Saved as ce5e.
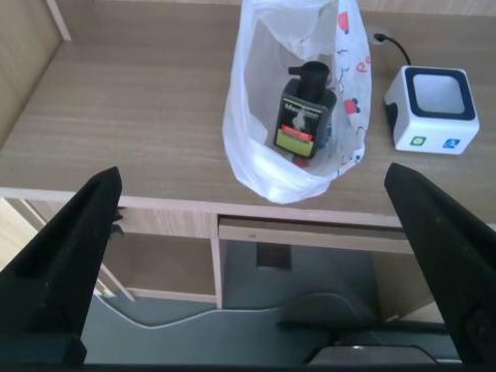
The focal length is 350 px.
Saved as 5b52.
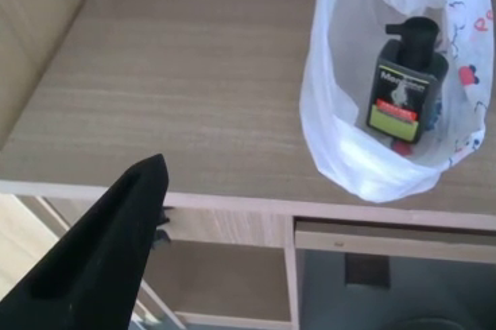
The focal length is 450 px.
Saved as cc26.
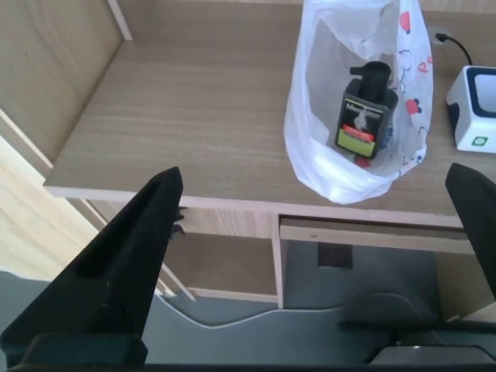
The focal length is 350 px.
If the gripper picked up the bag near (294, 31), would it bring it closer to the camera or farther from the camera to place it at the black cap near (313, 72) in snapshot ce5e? closer
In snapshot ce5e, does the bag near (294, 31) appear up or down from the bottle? up
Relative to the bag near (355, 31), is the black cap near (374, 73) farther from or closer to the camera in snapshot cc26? closer
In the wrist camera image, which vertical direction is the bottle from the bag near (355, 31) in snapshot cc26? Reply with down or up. down
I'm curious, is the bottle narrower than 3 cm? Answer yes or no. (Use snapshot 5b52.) no
